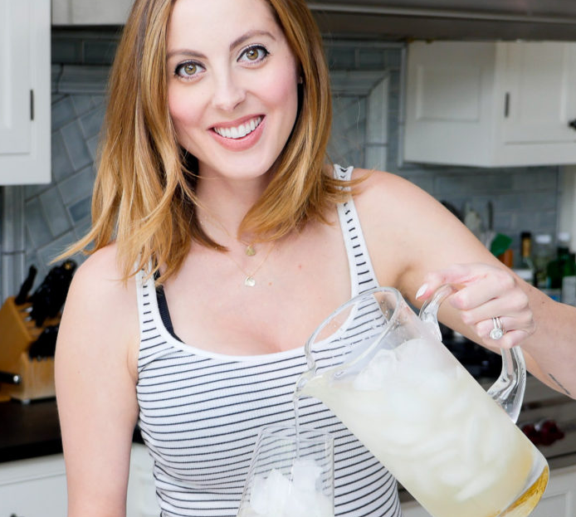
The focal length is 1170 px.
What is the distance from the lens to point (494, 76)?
3.13 metres

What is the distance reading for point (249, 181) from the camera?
1.47 meters

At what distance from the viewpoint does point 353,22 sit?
2513 millimetres

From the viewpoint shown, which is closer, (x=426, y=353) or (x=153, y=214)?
(x=426, y=353)

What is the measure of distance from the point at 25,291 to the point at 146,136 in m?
1.32

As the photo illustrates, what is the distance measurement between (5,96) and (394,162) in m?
1.37

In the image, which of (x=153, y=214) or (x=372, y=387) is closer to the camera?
(x=372, y=387)

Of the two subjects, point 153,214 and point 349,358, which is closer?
point 349,358

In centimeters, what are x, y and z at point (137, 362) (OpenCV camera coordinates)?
(-17, 12, 134)

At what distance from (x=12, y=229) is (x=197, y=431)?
1.57 meters

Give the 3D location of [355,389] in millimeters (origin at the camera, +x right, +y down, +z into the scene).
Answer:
(58, 113, 1006)

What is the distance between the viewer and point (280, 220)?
4.67 ft

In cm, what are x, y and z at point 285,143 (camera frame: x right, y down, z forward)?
(0, -14, 141)

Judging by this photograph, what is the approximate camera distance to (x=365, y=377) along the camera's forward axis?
1.00 meters

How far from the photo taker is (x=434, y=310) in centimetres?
102

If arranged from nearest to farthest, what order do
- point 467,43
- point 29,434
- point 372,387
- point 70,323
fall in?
point 372,387 → point 70,323 → point 29,434 → point 467,43

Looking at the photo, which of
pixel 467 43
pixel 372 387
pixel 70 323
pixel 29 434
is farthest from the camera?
pixel 467 43

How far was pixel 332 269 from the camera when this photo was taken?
1.44 metres

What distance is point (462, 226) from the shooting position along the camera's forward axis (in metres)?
1.47

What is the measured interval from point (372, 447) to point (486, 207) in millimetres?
2618

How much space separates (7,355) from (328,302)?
4.33ft

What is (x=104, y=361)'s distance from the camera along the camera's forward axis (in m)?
1.33

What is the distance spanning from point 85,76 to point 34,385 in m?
0.76
